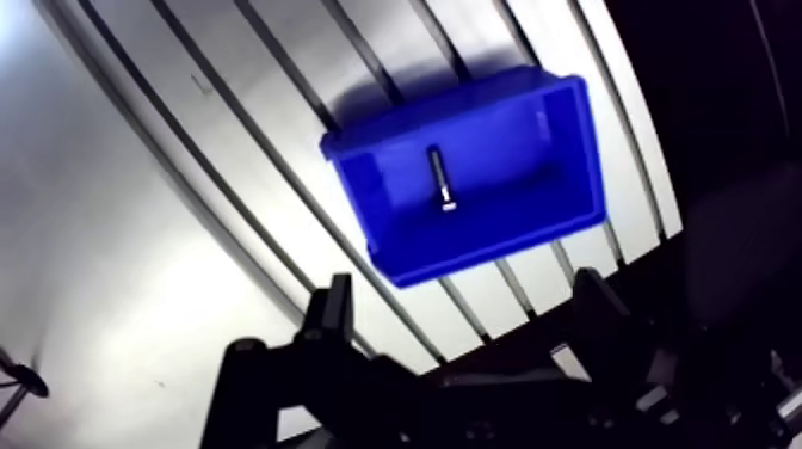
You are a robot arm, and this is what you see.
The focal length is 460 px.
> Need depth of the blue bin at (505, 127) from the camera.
~33 cm
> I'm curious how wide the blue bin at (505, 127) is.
~11 cm
